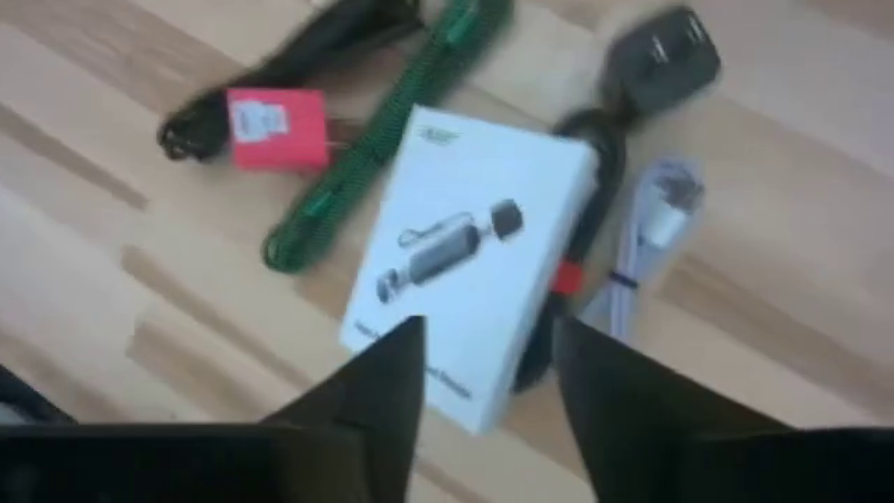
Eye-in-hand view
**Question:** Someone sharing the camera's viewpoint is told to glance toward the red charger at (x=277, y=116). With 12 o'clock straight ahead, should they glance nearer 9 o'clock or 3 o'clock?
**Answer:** 9 o'clock

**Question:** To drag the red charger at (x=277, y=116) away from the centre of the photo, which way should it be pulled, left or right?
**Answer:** left

